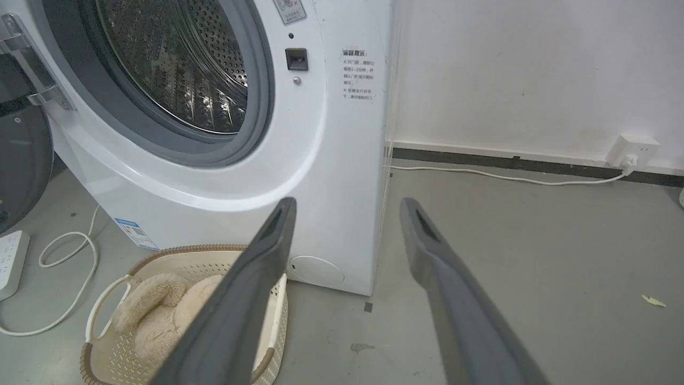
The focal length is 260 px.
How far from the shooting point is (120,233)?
75.3 centimetres

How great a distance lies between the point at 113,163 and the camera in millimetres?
461

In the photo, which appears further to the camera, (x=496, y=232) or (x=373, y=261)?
(x=496, y=232)

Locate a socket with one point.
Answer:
[632, 149]

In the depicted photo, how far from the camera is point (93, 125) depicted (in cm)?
42.4

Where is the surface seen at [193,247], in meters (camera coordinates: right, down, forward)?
(-0.284, 0.112, 0.506)

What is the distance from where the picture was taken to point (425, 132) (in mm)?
847

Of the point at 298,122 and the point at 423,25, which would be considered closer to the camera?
the point at 298,122

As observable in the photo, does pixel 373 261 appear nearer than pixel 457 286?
No

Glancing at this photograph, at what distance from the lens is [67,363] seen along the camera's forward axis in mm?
500

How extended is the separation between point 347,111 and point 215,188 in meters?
0.294

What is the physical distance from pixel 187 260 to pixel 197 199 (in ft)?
0.455

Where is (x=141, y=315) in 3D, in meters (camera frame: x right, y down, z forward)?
(-0.332, 0.210, 0.429)

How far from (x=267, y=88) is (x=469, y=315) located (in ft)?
0.999

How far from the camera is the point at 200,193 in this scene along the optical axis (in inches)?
18.53

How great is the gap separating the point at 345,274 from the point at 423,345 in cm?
20.4

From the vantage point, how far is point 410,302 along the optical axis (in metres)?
0.563

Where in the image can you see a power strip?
(10, 262)

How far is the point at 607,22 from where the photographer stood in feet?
1.815
